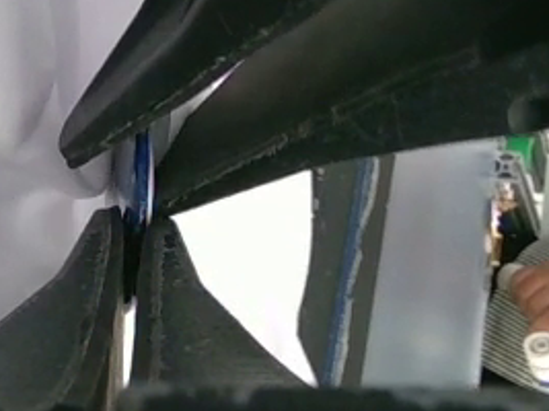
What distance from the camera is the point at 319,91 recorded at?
12.1cm

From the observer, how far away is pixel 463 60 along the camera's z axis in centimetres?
10.3

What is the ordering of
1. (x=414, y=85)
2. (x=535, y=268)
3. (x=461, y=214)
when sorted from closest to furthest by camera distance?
(x=414, y=85) → (x=461, y=214) → (x=535, y=268)

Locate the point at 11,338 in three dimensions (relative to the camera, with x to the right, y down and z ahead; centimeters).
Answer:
(-2.9, 1.5, 8.7)

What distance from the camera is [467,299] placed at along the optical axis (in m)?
0.81

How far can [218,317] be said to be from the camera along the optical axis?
0.10m

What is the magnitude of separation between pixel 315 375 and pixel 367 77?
0.34 m

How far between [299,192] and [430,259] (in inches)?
12.41

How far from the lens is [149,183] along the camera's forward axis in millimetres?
139

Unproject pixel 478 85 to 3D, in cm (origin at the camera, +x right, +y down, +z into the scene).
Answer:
(2.5, -1.5, 10.4)

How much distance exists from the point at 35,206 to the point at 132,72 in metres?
0.08

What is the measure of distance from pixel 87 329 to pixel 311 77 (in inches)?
2.19

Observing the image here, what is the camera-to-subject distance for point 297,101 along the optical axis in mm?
125

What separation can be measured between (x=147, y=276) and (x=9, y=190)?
0.09m

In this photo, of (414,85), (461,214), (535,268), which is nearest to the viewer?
(414,85)

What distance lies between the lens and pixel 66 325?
0.298 ft

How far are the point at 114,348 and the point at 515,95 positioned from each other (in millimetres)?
58

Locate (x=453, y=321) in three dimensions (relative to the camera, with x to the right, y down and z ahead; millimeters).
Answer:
(156, 102, 752)

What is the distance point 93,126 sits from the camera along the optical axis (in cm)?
13.1

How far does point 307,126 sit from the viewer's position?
0.396 feet

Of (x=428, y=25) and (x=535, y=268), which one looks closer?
(x=428, y=25)

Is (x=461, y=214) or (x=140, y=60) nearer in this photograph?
(x=140, y=60)
